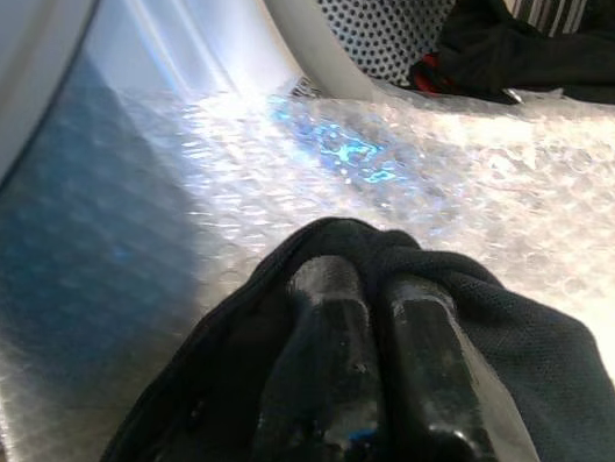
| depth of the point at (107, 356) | 7.1 in |
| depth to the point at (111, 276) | 6.5 in |
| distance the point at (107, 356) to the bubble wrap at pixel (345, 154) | 4.6 in |
